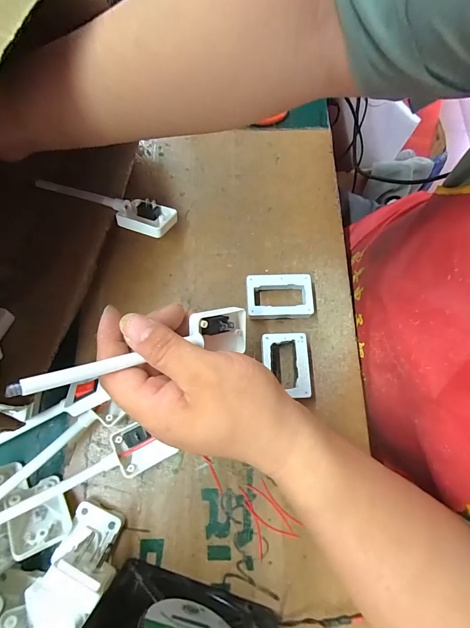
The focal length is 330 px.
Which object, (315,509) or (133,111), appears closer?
(315,509)

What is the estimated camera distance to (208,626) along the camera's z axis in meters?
0.207

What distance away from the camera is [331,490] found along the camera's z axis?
19.3cm

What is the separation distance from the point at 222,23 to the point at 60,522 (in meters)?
0.360

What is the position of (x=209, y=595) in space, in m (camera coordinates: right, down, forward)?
(-0.020, 0.215, 0.250)

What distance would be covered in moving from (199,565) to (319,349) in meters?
0.202

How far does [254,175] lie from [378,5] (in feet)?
0.641

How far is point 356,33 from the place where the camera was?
0.605ft

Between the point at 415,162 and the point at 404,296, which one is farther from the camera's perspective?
the point at 415,162

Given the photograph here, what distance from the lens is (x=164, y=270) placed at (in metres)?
0.325

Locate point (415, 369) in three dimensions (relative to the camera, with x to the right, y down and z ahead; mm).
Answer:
(119, 36, 216)

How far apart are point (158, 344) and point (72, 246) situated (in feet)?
0.694

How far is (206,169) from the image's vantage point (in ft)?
1.169

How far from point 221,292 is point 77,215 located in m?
0.169

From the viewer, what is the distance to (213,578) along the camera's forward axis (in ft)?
0.837

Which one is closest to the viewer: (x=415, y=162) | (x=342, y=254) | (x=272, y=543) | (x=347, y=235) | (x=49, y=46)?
(x=49, y=46)

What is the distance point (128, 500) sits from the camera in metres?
0.269

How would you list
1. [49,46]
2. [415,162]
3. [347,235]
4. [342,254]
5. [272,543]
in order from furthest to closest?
1. [415,162]
2. [347,235]
3. [342,254]
4. [272,543]
5. [49,46]

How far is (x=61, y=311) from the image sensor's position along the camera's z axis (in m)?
0.321

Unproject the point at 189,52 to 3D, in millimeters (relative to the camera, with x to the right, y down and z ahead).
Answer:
(-28, -160, 200)

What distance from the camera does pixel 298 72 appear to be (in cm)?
21.0

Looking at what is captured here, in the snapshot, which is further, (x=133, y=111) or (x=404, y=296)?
(x=404, y=296)

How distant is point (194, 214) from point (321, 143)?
0.547 ft
